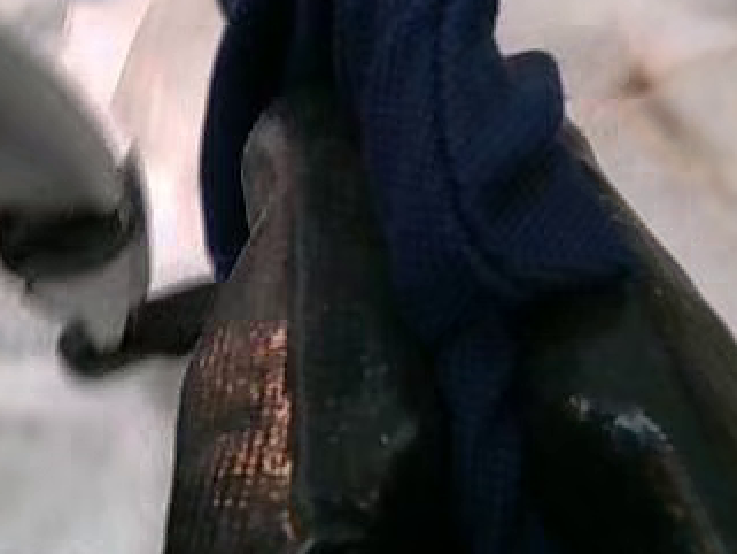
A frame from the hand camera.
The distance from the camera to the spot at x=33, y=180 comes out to 0.481 m.
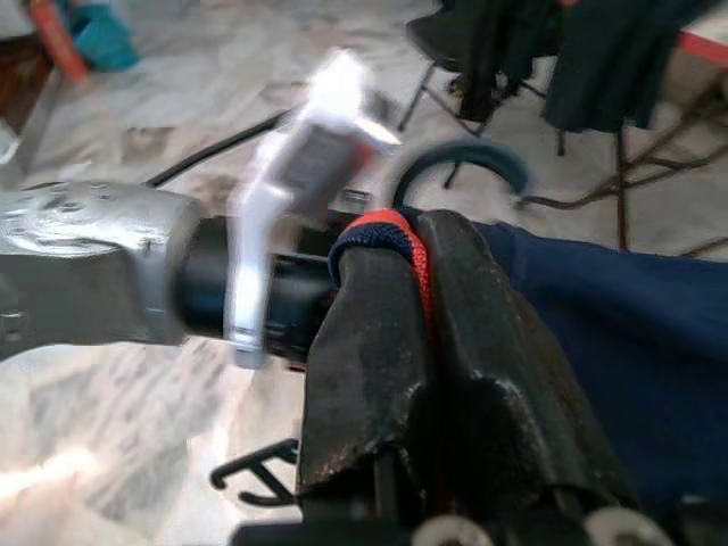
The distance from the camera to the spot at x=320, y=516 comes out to 0.066 m.
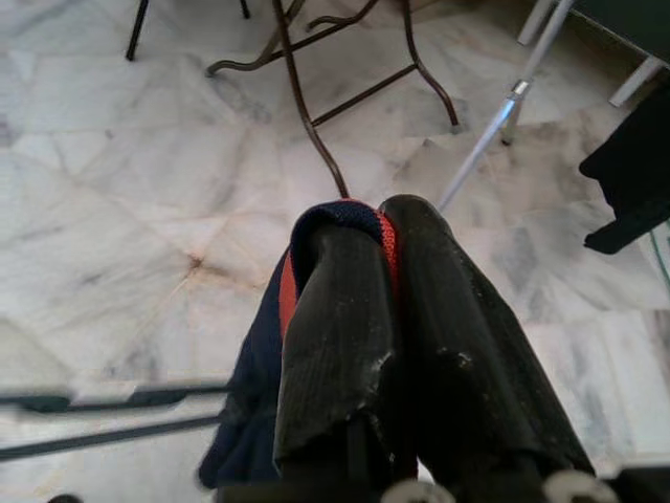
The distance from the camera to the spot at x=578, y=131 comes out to 1.232 m.
